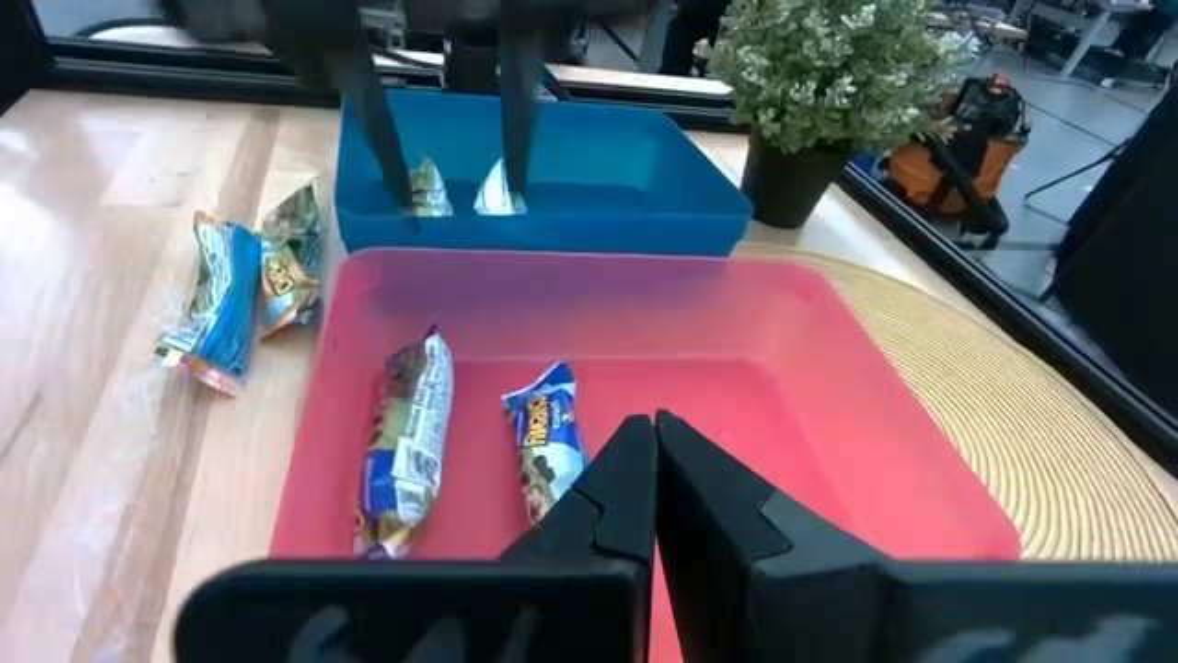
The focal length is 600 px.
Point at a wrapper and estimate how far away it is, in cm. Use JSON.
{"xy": [538, 406], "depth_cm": 28.0}
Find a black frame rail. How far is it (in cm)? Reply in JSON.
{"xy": [50, 63], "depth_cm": 46.8}
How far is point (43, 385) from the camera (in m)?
0.269
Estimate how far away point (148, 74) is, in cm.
49.1
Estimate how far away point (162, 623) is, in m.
0.206
